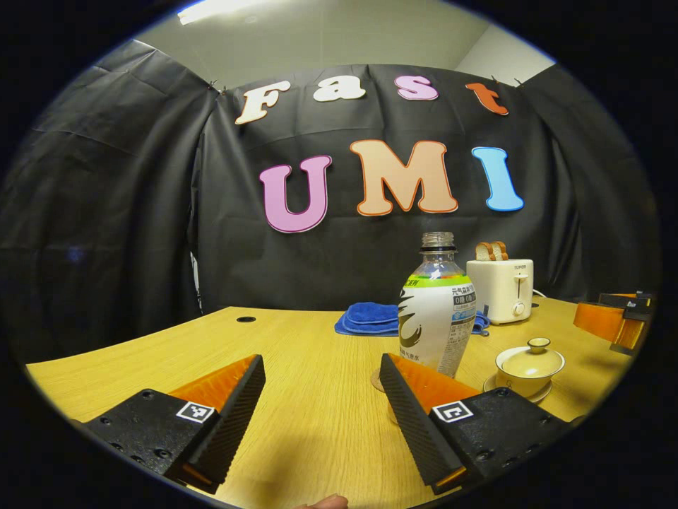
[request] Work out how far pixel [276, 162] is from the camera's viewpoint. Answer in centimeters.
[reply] Maybe 79.4 cm.
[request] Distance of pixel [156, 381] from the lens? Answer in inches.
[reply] It's 7.2 in away.
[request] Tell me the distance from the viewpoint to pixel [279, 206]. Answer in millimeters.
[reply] About 772 mm from the camera.
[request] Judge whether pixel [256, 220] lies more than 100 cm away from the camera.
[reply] No.
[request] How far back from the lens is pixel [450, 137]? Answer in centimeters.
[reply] Pixel [450, 137] sits about 70.8 cm away.
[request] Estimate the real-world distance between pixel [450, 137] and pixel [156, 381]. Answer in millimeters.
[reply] Roughly 1134 mm in a straight line.
